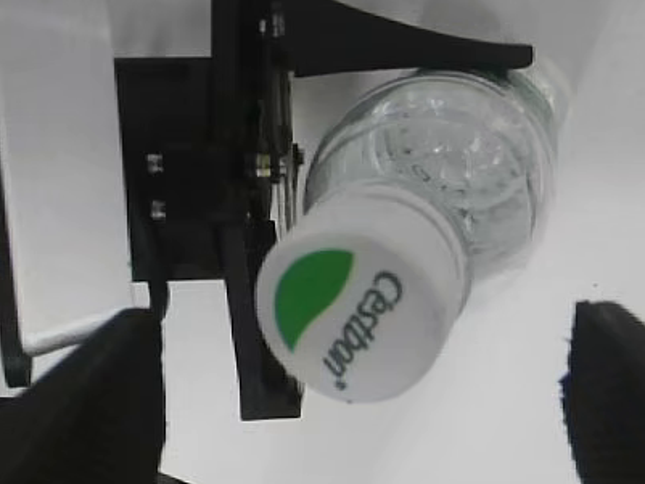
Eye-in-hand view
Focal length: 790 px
the point at (66, 20)/the point at (428, 304) farther from lens: the point at (66, 20)
the point at (262, 39)/the cap located at (364, 298) farther from lens: the point at (262, 39)
the point at (484, 393)/the point at (5, 352) farther from lens: the point at (484, 393)
the point at (385, 196)/the point at (467, 2) farther from lens: the point at (467, 2)
